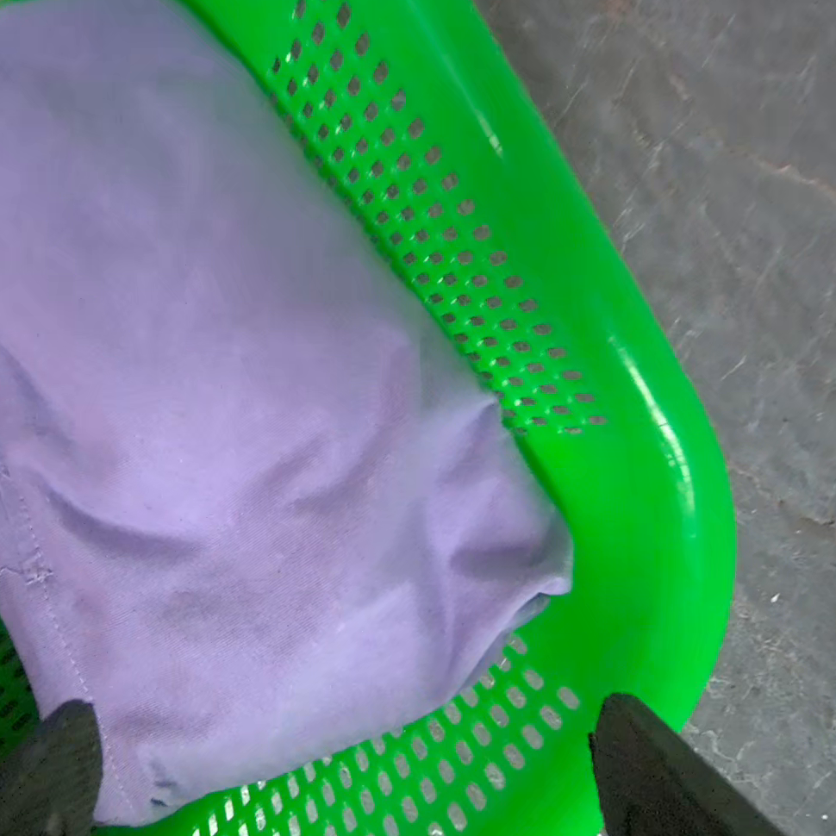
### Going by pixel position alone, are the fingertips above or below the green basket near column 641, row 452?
below

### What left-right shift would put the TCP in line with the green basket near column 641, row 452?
79 mm to the right

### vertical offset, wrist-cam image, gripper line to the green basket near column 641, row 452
9 mm up

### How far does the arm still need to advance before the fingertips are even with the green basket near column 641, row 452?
71 mm

